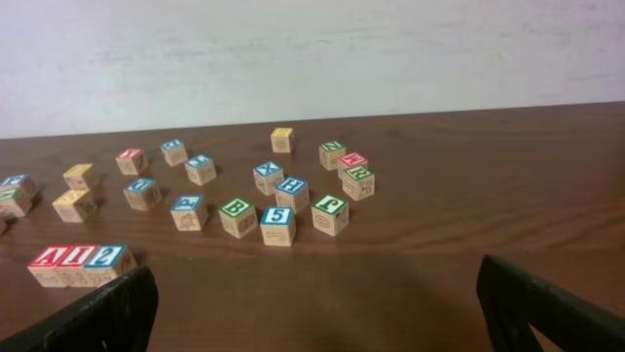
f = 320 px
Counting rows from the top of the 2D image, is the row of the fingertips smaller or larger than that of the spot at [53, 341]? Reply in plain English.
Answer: The row number is smaller for the fingertips.
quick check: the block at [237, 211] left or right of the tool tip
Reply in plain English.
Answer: The lateral correction needed for the block at [237, 211] is to the left.
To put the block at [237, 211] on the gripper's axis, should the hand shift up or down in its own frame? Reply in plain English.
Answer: For pointing at the block at [237, 211], the required vertical shift in the gripper's frame is down.
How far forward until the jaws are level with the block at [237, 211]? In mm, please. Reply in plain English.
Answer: For the fingertips to be even with the block at [237, 211], the arm must advance 227 millimeters.
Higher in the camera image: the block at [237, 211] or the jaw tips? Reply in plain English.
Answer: The block at [237, 211] is higher in the camera image.
